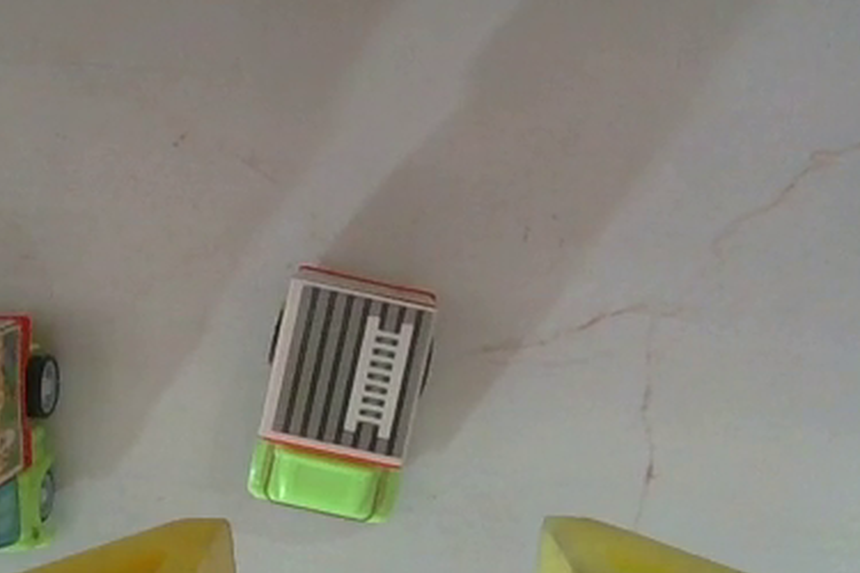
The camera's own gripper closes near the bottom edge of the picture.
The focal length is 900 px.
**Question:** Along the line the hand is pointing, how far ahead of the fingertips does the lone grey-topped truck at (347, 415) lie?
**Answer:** around 5.6 cm

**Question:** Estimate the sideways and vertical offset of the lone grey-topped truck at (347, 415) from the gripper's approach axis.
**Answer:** left by 0.7 cm, down by 2.4 cm

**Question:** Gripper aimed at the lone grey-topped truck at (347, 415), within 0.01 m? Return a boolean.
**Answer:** false

